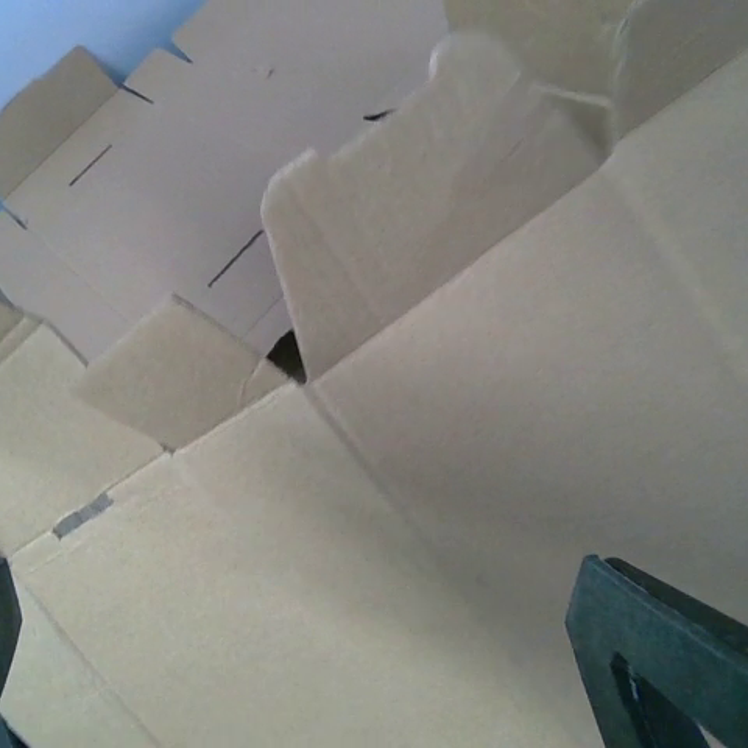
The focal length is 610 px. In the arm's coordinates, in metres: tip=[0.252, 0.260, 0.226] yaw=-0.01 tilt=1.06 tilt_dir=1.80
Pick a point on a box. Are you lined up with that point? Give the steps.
Box: pixel (264, 560)
Where the gripper would land if lowered straight down: (424, 670)
Offset right in the image ≈ -0.038 m
Offset up in the image ≈ 0.028 m
Image right, in the arm's axes = (cos(yaw), sin(yaw)) = (cos(-0.01), sin(-0.01)) = (1.000, -0.010)
Image up, in the arm's axes = (-sin(yaw), cos(yaw)) = (0.010, 1.000)
Move = offset right × image right + offset up × image up = -0.038 × (1.000, -0.010) + 0.028 × (0.010, 1.000) = (-0.038, 0.028) m
New position = tip + move = (0.252, 0.260) + (-0.038, 0.028) = (0.214, 0.288) m
Length of the move = √((-0.038)² + 0.028²) = 0.047 m
Lined up (within 0.02 m)? 0.047 ≥ 0.02, so no
